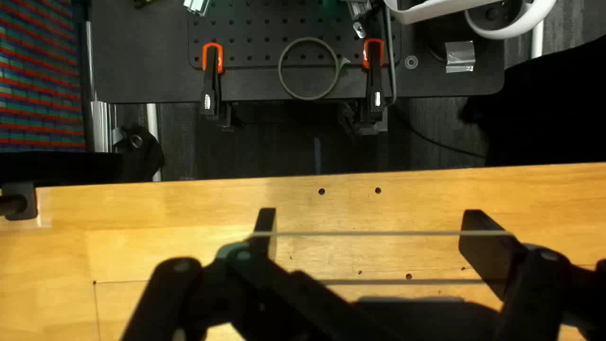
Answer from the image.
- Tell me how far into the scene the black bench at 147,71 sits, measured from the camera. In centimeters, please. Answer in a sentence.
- The black bench at 147,71 is at a depth of 56.3 cm.
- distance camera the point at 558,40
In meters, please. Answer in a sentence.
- The camera is separated from the point at 558,40 by 1.182 m.
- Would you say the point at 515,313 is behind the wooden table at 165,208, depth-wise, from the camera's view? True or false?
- false
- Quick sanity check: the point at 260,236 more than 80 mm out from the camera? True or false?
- true
